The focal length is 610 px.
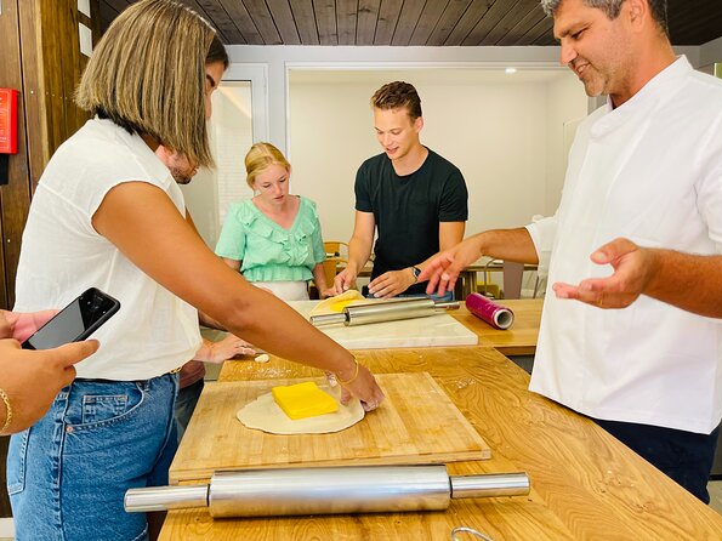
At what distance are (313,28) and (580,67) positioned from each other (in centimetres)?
316

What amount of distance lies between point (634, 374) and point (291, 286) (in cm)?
179

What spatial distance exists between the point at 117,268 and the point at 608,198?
35.8 inches

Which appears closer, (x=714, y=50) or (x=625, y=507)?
(x=625, y=507)

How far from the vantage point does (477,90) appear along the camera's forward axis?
25.3ft

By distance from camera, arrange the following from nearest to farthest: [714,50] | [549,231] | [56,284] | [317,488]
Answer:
[317,488]
[56,284]
[549,231]
[714,50]

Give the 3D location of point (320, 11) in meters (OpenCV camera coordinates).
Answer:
(-0.24, -1.56, 3.65)

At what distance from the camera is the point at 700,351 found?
3.65 ft

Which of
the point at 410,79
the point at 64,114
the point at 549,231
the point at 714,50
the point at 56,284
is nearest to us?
the point at 56,284

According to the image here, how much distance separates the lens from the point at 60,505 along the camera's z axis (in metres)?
1.00

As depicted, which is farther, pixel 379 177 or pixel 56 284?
pixel 379 177

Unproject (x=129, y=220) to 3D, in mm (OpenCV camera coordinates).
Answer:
(-343, -75, 900)

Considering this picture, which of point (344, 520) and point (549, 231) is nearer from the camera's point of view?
point (344, 520)

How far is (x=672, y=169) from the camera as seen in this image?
3.55ft

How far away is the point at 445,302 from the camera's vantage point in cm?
223

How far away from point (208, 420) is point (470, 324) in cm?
114

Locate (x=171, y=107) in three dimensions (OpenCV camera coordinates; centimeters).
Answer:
(-33, -28, 106)

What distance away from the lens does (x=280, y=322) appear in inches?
38.7

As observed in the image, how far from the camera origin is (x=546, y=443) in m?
1.06

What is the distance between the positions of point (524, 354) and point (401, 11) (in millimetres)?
2586

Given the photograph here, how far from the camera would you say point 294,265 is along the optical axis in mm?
2728

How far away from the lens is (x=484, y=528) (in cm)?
79

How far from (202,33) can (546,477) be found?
95 cm
